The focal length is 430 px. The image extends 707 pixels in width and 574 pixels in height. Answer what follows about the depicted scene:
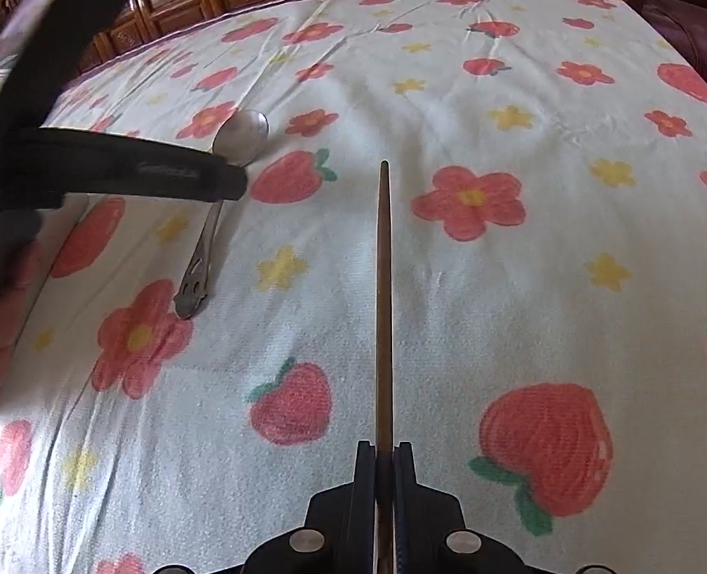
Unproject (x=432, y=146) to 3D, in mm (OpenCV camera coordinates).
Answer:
(44, -82, 239)

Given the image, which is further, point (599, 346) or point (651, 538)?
point (599, 346)

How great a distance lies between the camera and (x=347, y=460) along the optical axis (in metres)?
0.143

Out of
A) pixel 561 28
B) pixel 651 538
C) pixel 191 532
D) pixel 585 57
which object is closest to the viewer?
pixel 651 538

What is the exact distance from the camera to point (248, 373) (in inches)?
6.86

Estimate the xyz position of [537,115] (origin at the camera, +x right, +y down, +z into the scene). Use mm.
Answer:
(113, -113, 243)

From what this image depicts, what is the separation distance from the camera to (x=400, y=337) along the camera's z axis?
0.168 metres

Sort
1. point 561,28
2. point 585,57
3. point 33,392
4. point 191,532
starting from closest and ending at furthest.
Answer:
point 191,532, point 33,392, point 585,57, point 561,28

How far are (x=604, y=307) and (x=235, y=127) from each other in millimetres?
248

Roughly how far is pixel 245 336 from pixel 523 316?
11.7cm

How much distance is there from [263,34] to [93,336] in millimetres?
419

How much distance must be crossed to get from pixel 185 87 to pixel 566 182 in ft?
1.285

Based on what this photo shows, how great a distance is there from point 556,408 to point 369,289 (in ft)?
0.299

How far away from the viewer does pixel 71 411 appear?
0.613 feet

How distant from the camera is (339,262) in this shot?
199mm

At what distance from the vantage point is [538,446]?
130 millimetres

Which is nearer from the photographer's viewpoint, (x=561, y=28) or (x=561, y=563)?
(x=561, y=563)

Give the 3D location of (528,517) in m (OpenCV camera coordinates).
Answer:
(0.056, 0.073, 0.116)

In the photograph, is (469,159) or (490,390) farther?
(469,159)

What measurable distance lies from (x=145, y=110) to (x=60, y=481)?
38.2 centimetres

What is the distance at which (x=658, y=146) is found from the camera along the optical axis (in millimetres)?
209

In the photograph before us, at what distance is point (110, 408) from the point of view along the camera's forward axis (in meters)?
0.181

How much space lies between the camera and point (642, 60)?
28.2 centimetres
